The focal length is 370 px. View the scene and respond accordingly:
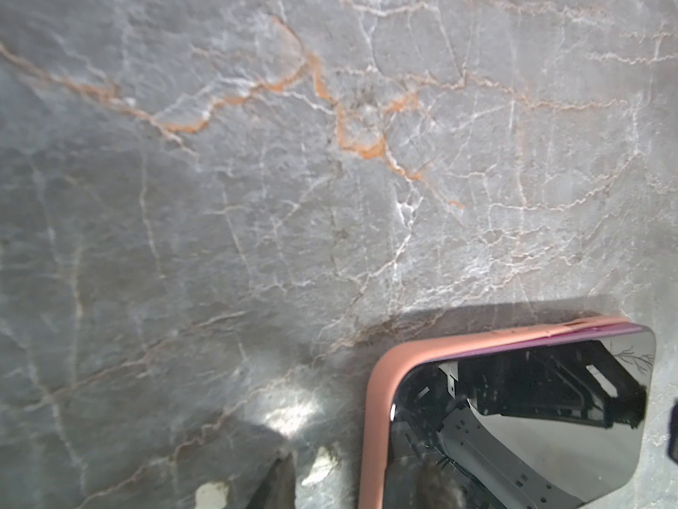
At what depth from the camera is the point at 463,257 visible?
0.123 meters

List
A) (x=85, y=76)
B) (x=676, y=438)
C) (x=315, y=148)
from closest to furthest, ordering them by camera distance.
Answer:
(x=85, y=76) < (x=315, y=148) < (x=676, y=438)

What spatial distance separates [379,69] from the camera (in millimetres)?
101

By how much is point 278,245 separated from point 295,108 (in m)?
0.032

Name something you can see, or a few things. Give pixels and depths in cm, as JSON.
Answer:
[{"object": "pink phone case", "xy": [374, 424], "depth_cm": 10.0}]

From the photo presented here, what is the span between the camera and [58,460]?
0.240ft

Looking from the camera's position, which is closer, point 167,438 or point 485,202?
point 167,438

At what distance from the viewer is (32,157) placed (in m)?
0.068

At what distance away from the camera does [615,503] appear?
19.5 centimetres

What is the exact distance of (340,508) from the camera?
107mm

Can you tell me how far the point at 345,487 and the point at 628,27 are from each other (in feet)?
0.687

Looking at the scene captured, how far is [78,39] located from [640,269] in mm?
241

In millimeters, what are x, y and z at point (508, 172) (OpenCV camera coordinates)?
(61, -27, 130)

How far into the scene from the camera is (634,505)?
20.9 centimetres

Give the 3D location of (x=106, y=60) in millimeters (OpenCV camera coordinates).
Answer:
(-45, -35, 72)

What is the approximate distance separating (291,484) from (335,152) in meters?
0.081

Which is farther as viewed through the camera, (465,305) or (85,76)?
(465,305)

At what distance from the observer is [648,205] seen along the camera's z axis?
0.184 meters
